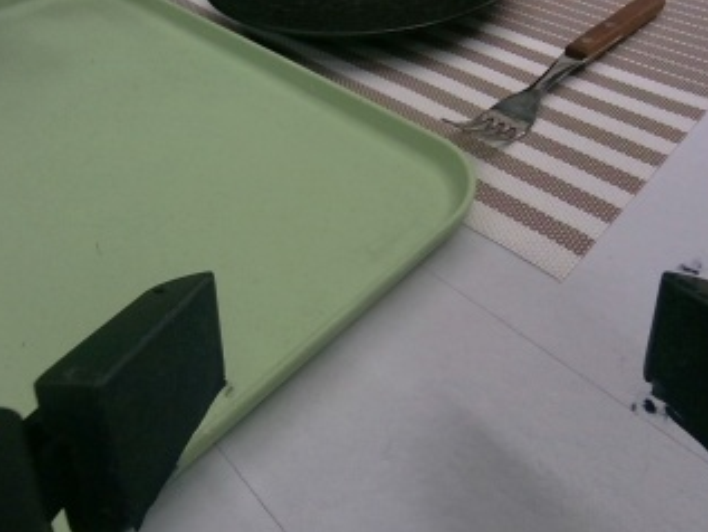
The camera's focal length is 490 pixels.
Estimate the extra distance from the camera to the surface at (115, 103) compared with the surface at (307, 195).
0.057 meters.

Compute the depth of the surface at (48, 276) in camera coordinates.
0.195 meters.

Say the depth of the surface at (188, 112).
0.258 meters.

